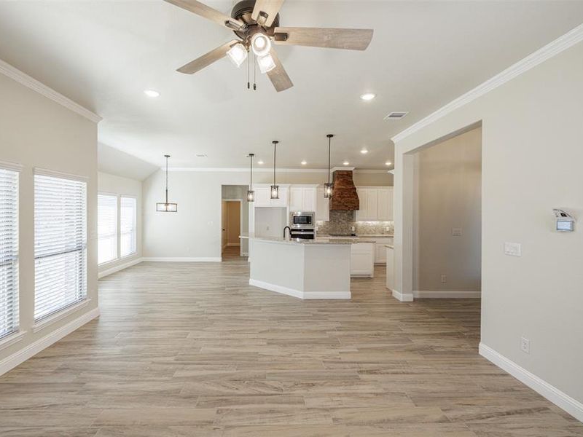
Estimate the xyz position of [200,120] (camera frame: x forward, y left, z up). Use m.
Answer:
(4.15, 1.40, 1.49)

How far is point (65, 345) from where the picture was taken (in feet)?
10.1

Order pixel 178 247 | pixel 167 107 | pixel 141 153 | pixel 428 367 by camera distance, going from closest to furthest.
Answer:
pixel 428 367
pixel 167 107
pixel 141 153
pixel 178 247

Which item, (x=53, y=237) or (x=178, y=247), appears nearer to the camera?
(x=53, y=237)

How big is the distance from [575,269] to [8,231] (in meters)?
5.00

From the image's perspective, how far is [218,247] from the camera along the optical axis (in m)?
8.66

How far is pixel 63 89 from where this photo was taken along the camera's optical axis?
120 inches

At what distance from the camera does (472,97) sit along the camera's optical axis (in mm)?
3240

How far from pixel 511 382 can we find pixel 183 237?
26.6ft

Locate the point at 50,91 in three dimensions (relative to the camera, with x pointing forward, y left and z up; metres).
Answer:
(3.02, 2.73, 1.44)

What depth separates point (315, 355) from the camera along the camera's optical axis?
119 inches

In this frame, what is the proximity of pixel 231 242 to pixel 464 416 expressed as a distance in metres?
11.1

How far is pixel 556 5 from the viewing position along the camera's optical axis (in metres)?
1.92

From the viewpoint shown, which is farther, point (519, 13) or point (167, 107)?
point (167, 107)

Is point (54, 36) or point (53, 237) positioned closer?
point (54, 36)

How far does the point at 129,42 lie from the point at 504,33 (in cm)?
294

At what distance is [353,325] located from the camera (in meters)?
3.86

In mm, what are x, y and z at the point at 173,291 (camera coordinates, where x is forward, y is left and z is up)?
(5324, 2329, -1433)

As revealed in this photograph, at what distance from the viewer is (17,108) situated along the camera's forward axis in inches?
106

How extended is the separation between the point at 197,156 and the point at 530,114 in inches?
247

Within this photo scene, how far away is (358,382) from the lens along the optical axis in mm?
2560

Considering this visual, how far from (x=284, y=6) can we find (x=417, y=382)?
325 centimetres

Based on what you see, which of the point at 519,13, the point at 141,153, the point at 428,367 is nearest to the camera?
the point at 519,13
